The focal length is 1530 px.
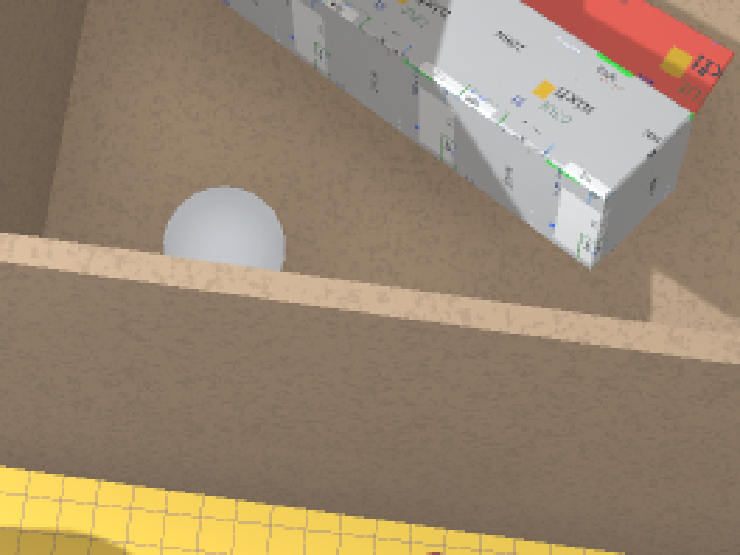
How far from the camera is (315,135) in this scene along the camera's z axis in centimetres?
54.2

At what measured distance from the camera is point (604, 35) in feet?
1.77

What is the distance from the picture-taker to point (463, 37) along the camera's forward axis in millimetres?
480

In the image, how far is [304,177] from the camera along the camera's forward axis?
1.754ft
